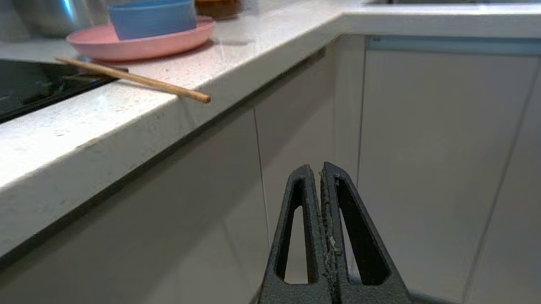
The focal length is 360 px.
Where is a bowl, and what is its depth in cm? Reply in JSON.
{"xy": [146, 17], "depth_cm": 45.8}
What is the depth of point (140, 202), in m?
0.36
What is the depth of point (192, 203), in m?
0.44
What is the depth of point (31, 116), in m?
0.32
